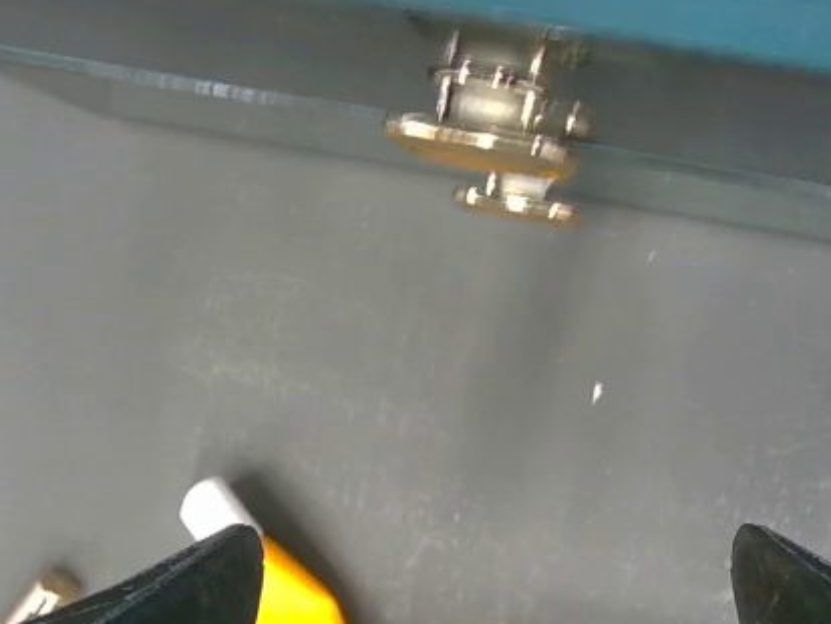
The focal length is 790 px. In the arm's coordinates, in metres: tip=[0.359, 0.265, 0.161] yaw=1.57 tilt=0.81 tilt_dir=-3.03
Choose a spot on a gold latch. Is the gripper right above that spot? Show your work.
Gold latch: at (506, 135)
Where the gripper would land: (545, 463)
Error right in the image ~ 0.001 m
Error up in the image ~ 0.078 m
Image right, in the arm's axes = (cos(yaw), sin(yaw)) = (cos(1.57), sin(1.57)) = (0.001, 1.000)
Image up, in the arm's axes = (-sin(yaw), cos(yaw)) = (-1.000, 0.001)
Move = error right * image right + error up * image up = 0.001 * (0.001, 1.000) + 0.078 * (-1.000, 0.001) = (-0.078, 0.001) m
Target = tip + move = (0.359, 0.265) + (-0.078, 0.001) = (0.281, 0.266) m
Length of the move = sqrt((-0.078)**2 + 0.001**2) = 0.078 m
Lined up (within 0.02 m)? 0.078 >= 0.02, so no
